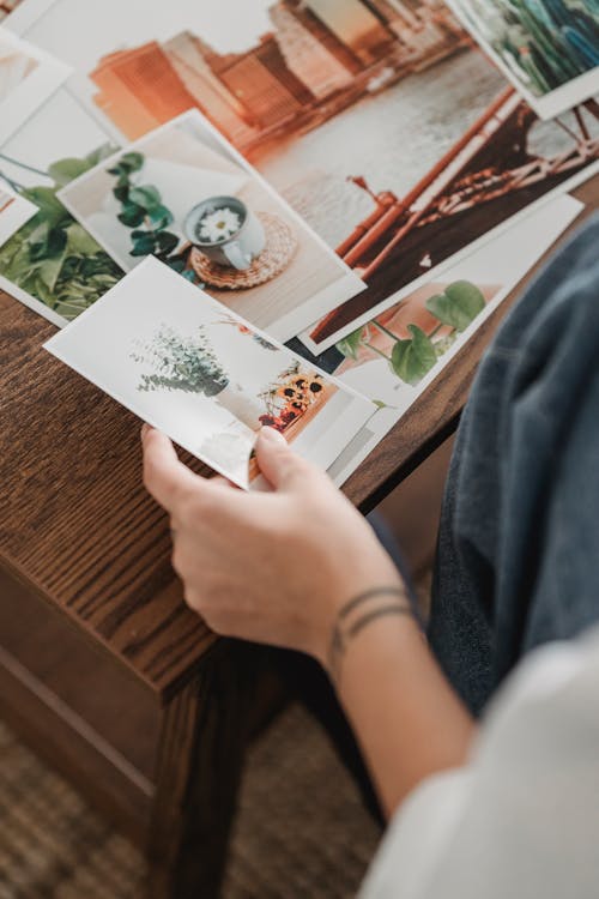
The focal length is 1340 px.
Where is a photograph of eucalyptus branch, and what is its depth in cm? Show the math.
Pixel: (206, 374)
Opposite edges: (79, 317), (348, 441)
Size in the image = sqrt((348 - 79)^2 + (441 - 317)^2) = 296 px
Actual size ≈ 13.5 cm
Depth = focal length * actual size / size in the image = 1340 * 13.5 / 296 = 61.1 cm
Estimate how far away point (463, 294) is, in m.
0.65
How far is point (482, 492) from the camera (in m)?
0.52
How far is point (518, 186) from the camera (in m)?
0.68
